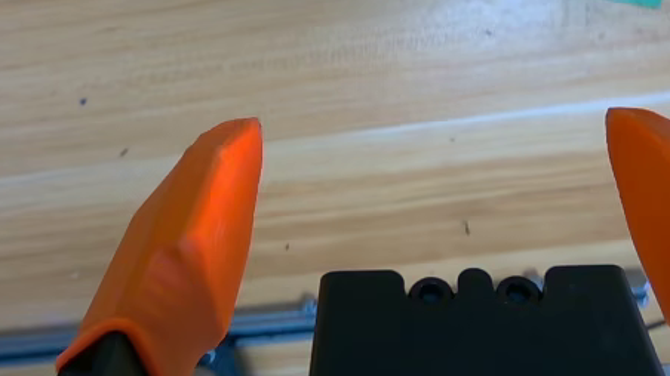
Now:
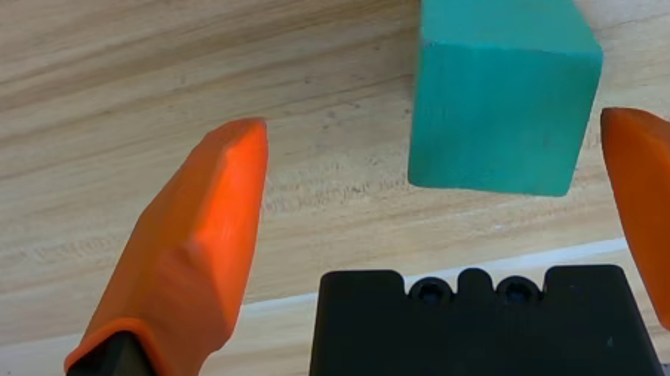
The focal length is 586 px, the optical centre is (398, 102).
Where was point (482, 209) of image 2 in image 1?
[571, 58]
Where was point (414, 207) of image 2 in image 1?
[525, 51]
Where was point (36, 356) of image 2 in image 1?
hidden
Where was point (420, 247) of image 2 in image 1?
[521, 87]
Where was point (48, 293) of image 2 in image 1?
[224, 106]
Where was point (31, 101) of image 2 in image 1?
out of view
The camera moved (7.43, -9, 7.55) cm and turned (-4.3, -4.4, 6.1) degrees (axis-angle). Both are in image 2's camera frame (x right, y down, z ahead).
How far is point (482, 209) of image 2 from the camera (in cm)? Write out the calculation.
Match in image 1: (571, 58)
Lens distortion: small
Corrected for the turn = (571, 58) rotated by (4.3, 4.4, -6.1) degrees = (615, -10)
Disparity in y = -10 - 209 = -219 px
Pixels from centre = -10 - 102 = -112 px
Depth = (focal length * move down - pixels from centre * move ahead) / disparity = (586 * (-9) - (-112) * 7.55) / (-219) = (-5274 - (-845.6)) / (-219) = -4428.4 / (-219) = 20.2 cm
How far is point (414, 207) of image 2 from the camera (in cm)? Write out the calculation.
Match in image 1: (525, 51)
Lens distortion: small
Corrected for the turn = (525, 51) rotated by (4.3, 4.4, -6.1) degrees = (566, -11)
Disparity in y = -11 - 207 = -218 px
Pixels from centre = -11 - 102 = -113 px
Depth = (focal length * move down - pixels from centre * move ahead) / disparity = (586 * (-9) - (-113) * 7.55) / (-218) = (-5274 - (-853.15)) / (-218) = -4420.85 / (-218) = 20.3 cm
